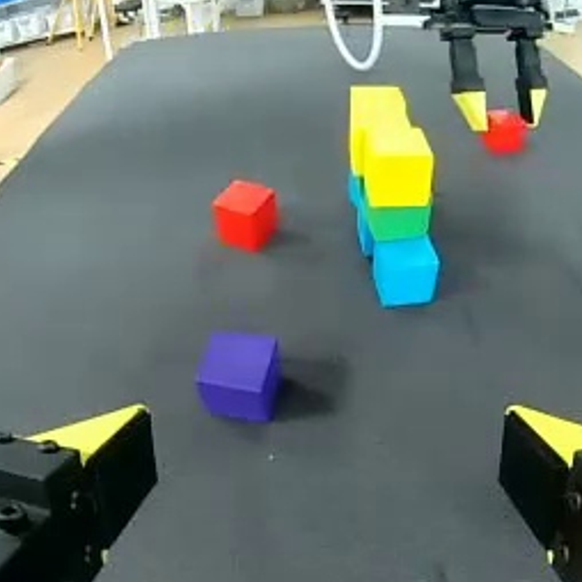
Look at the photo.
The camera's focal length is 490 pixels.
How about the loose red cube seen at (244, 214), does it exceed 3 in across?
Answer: no
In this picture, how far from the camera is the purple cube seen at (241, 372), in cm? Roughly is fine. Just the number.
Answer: 20
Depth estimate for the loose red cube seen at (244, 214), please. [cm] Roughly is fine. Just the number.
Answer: 29
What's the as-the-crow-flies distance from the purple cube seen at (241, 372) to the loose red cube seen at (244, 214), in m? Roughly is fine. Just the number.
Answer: 0.12
